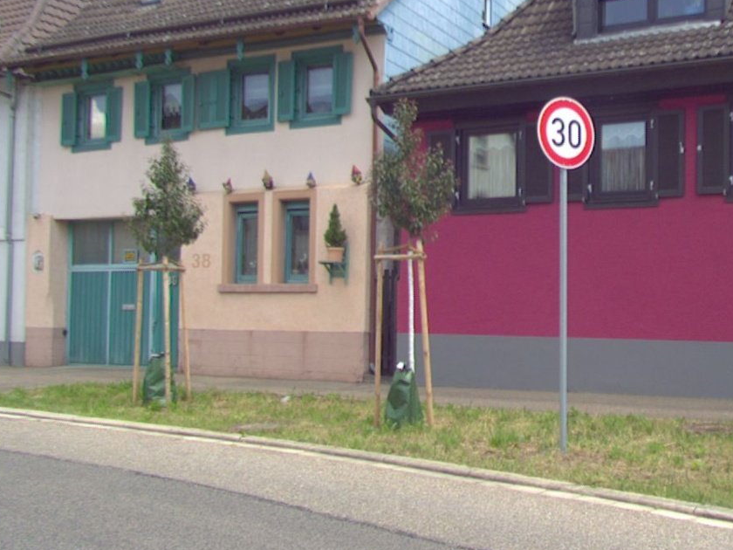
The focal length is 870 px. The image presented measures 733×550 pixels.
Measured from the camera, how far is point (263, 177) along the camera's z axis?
16.2m

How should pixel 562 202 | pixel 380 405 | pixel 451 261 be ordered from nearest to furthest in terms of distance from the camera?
pixel 380 405 < pixel 562 202 < pixel 451 261

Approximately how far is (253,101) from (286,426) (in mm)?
8548

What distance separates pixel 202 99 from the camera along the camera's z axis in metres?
16.9

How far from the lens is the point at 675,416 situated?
389 inches

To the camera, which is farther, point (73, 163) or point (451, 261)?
point (73, 163)

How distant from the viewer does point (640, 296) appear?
1178cm

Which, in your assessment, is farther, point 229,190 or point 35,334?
point 35,334

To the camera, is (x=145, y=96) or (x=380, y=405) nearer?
(x=380, y=405)

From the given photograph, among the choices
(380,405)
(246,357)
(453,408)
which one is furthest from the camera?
(246,357)

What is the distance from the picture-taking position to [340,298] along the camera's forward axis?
1479cm

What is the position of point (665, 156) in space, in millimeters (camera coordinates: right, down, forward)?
(4133, -1607, 11591)

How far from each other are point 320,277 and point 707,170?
6716mm

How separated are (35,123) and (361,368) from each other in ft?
31.4

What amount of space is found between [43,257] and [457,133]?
9892 mm

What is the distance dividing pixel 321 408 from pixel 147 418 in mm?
2045

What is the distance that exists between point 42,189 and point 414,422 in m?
12.8

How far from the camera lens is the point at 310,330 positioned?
15128 mm

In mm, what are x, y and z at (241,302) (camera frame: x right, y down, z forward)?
(-2133, 478, 16039)

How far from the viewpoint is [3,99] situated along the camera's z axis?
19954 millimetres

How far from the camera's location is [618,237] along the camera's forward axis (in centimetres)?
1201

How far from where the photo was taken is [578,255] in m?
12.3

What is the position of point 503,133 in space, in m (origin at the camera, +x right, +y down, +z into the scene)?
(2.10, -2.12, 13.22)
